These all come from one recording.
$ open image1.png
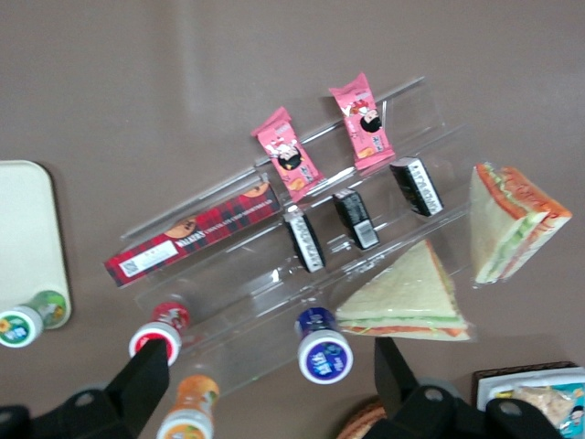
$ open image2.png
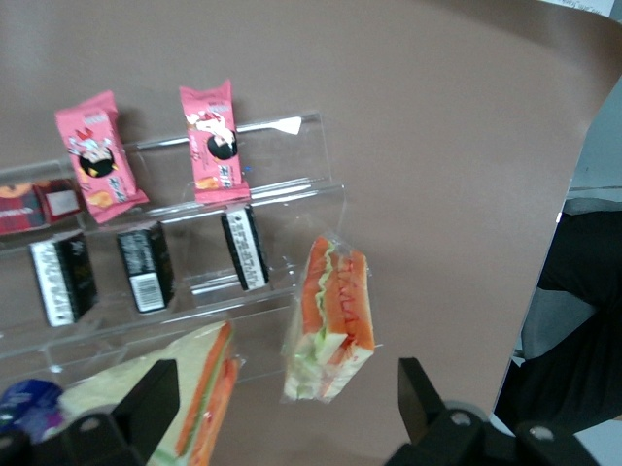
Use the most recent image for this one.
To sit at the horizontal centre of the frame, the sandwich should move right.
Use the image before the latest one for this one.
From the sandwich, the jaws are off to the left as seen in the photo.
